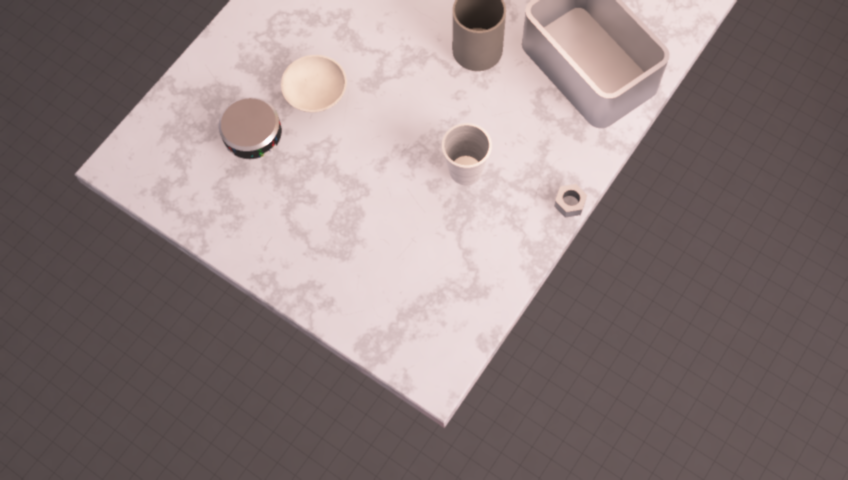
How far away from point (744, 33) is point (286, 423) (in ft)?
4.75

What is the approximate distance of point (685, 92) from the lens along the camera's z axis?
2.53 metres

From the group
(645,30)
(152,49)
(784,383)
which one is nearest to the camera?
(645,30)

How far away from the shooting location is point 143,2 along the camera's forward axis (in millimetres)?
2661

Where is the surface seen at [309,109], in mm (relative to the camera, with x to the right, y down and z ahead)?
(-163, -186, 1502)

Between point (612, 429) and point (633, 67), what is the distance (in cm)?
95.5

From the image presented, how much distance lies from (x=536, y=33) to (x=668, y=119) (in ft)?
3.65

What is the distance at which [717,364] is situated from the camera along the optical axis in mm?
2269

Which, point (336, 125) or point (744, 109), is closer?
point (336, 125)

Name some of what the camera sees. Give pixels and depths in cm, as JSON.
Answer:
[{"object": "bin", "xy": [599, 52], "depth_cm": 153.7}, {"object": "can", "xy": [250, 128], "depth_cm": 146.5}]

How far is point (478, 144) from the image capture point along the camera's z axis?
144.1 cm

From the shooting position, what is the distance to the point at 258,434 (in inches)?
87.90

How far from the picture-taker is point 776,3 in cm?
261.9

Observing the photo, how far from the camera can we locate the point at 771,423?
2.22 m

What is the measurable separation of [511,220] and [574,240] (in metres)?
0.97

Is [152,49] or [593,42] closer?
[593,42]

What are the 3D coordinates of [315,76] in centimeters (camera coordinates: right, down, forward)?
(-15.8, -23.8, 153.1)

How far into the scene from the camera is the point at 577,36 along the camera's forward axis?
154.8 centimetres
